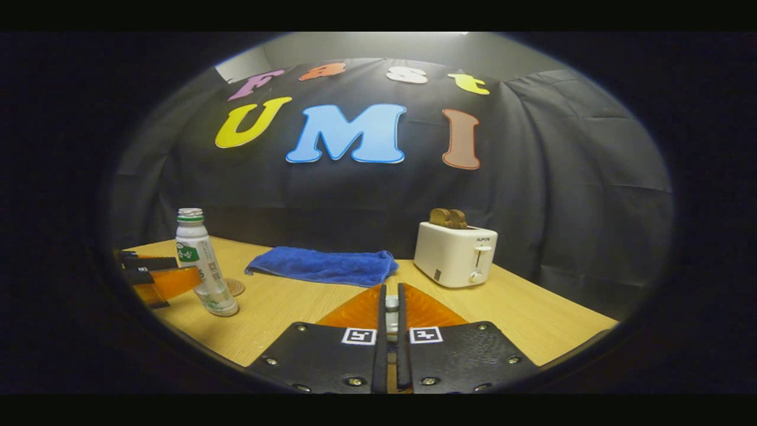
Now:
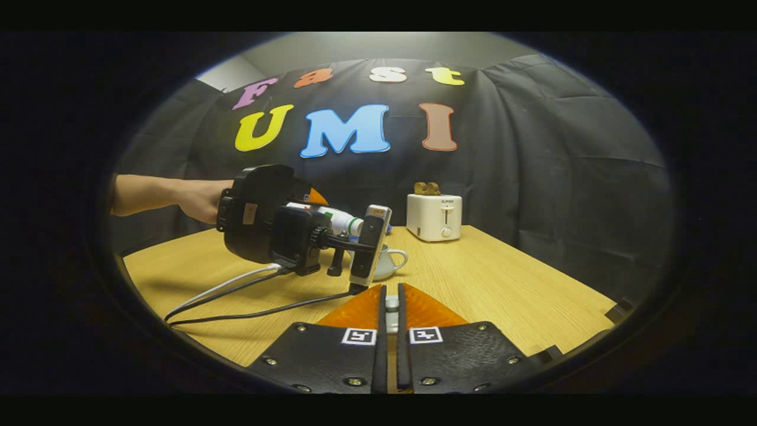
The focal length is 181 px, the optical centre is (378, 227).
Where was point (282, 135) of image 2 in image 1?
[270, 131]
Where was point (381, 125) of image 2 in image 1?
[394, 130]
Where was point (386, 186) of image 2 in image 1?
[391, 209]
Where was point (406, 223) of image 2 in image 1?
[414, 256]
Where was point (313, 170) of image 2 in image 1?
[299, 180]
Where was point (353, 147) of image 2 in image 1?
[356, 153]
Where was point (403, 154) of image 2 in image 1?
[418, 169]
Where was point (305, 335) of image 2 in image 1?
on the gripper
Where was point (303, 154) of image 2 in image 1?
[289, 157]
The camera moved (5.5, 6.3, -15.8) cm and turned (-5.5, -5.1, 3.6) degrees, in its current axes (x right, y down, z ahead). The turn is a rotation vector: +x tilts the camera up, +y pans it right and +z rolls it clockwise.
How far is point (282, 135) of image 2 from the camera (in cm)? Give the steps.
Match in image 1: (270, 131)
Lens distortion: too large to triangulate
Depth: about 57.9 cm
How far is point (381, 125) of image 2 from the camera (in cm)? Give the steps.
Match in image 1: (394, 130)
Lens distortion: too large to triangulate
Depth: about 58.2 cm
